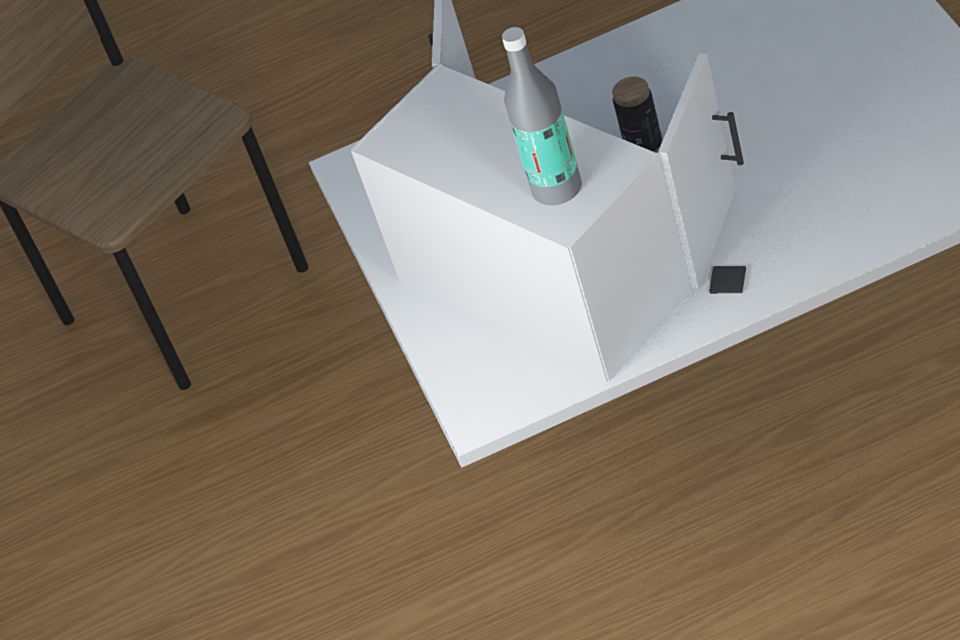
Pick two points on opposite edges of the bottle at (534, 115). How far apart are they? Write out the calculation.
Real size: about 7.3 cm
Opposite edges: (511, 123), (561, 108)
Size in the image = sqrt((561 - 511)^2 + (123 - 108)^2) = 52 px
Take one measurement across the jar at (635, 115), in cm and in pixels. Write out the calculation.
Real size: about 6.3 cm
Opposite edges: (617, 120), (655, 110)
Size in the image = sqrt((655 - 617)^2 + (120 - 110)^2) = 39 px
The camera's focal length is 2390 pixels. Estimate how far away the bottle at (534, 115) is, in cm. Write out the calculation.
Depth = focal length * real size / size in the image = 2390 * 7.3 / 52 = 335.5 cm
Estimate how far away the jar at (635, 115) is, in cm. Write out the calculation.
Depth = focal length * real size / size in the image = 2390 * 6.3 / 39 = 386.1 cm
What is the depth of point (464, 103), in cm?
367.9
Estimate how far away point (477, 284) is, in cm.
369.8
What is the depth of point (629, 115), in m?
3.875
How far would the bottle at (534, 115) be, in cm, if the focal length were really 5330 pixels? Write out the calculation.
Depth = focal length * real size / size in the image = 5330 * 7.3 / 52 = 748.2 cm
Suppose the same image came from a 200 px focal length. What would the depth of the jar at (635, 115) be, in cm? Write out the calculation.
Depth = focal length * real size / size in the image = 200 * 6.3 / 39 = 32.3 cm
